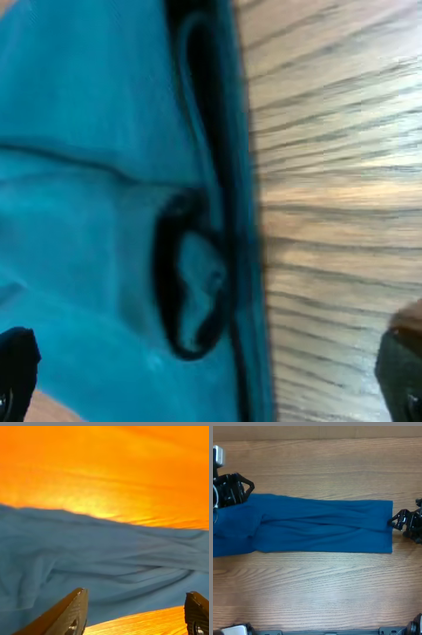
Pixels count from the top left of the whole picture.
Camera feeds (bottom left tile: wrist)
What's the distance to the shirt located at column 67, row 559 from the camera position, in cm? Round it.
37 centimetres.

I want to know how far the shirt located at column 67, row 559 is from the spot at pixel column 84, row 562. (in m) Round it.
0.03 metres.

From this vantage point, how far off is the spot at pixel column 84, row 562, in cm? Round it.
38 centimetres.

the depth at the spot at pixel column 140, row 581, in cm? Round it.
42 centimetres.

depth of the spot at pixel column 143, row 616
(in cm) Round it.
42 centimetres.

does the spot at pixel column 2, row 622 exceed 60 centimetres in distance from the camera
No.

